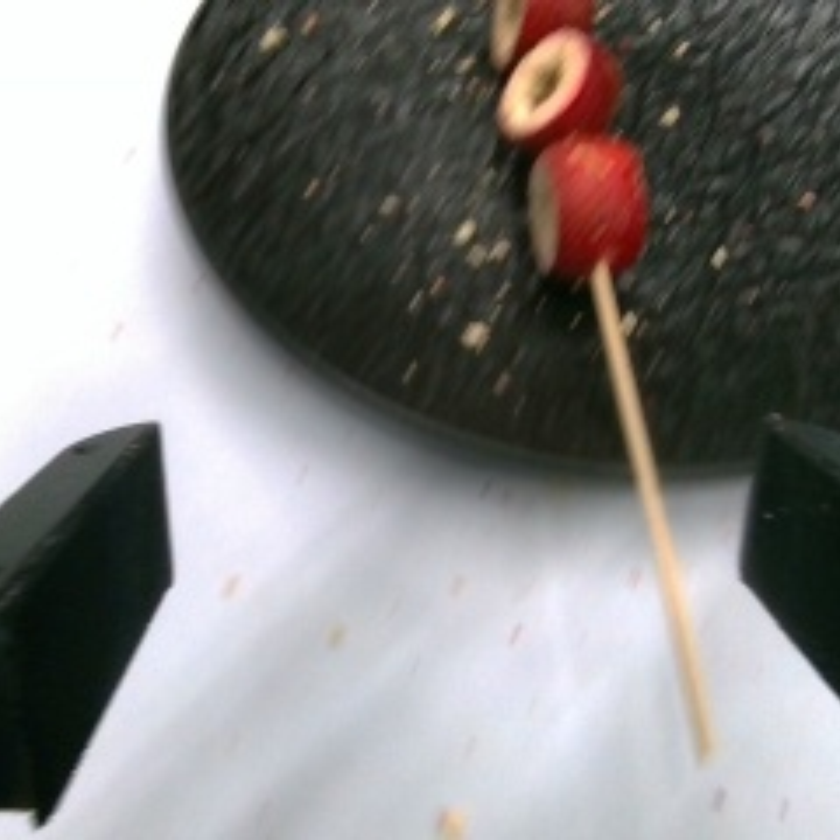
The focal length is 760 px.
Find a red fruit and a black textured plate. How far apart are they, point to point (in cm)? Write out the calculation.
Red fruit: pixel (561, 96), depth ≈ 18.3 cm
Black textured plate: pixel (817, 288), depth ≈ 17.5 cm
Offset in the image plane ≈ 7.5 cm
Depth offset = 18.3 − 17.5 = 0.8 cm
Total distance = √(offset in the image plane² + depth offset²) = √(7.5² + 0.8²) = 7.5 cm
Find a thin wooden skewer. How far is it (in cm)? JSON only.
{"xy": [603, 285], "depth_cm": 16.8}
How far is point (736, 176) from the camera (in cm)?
19.5
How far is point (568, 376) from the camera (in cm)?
16.2
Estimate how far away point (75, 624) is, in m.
0.075
